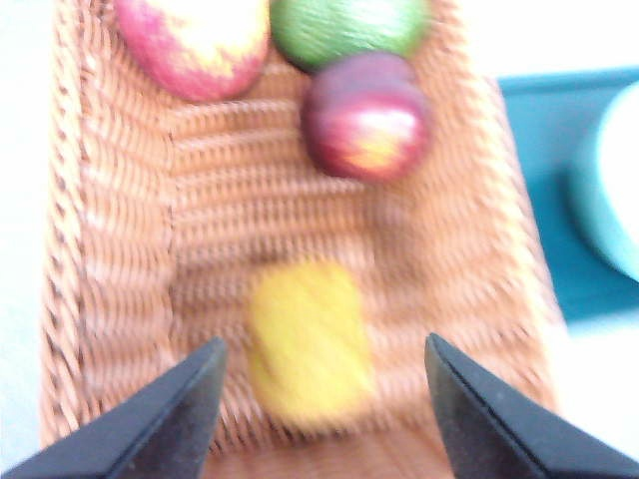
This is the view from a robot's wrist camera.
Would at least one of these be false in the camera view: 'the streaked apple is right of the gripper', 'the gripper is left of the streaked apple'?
yes
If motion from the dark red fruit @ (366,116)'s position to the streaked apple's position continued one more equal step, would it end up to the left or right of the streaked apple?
left
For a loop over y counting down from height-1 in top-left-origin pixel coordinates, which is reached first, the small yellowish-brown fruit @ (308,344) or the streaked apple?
the small yellowish-brown fruit
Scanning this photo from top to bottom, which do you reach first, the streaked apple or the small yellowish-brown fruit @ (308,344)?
the streaked apple
